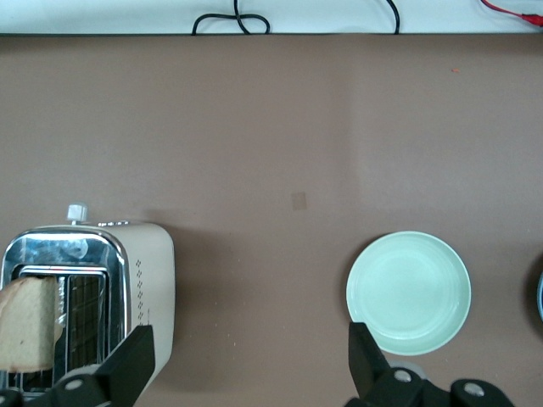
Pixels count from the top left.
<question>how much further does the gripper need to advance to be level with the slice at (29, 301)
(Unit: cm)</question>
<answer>19.5 cm along the approach axis.</answer>
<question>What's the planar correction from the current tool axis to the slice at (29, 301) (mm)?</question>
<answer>It's 263 mm to the left and 60 mm down.</answer>
